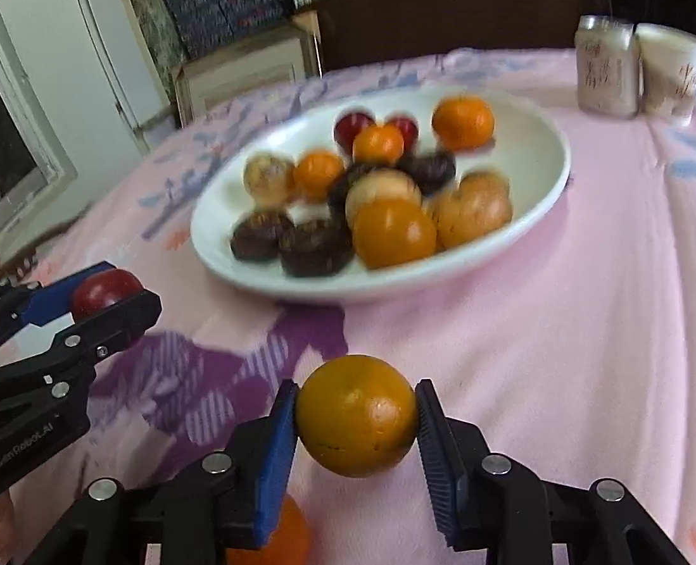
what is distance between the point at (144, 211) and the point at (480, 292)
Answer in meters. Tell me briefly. Measured point to point, the point at (144, 211) and the point at (480, 292) are 0.376m apart.
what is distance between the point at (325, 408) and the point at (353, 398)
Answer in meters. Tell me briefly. Measured point to point, the point at (325, 408) and the point at (353, 398) are 0.008m apart.
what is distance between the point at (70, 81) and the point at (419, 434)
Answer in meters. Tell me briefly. Measured point to point, the point at (70, 81) and the point at (419, 434) are 1.521m apart.
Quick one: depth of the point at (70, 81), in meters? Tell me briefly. The point at (70, 81) appears at a camera distance of 0.975m.
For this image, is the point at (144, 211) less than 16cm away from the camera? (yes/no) no
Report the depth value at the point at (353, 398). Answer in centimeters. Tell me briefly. From where the picture was taken, the point at (353, 398) is about 10.1cm away.
